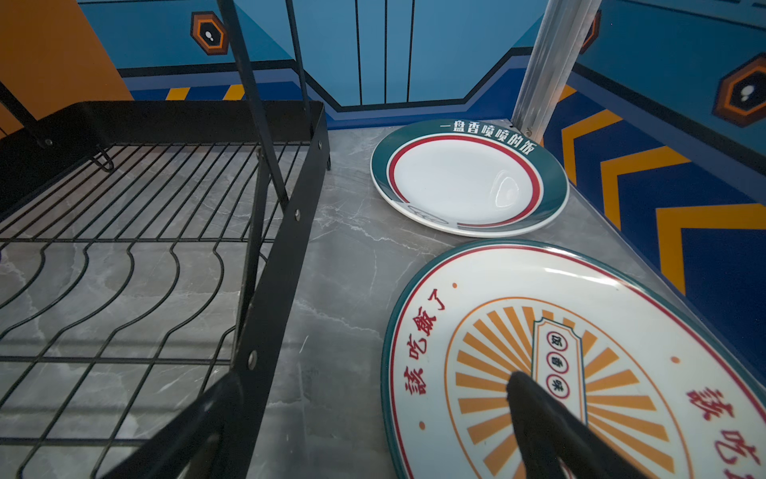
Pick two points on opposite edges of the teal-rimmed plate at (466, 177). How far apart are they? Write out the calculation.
True size ≈ 19.7 cm
Edge pixels: (370, 165), (568, 191)
Size in the image = sqrt((568 - 370)^2 + (191 - 165)^2) = 200 px
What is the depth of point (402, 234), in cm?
25.7
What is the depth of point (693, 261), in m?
0.250
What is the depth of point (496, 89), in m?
0.426
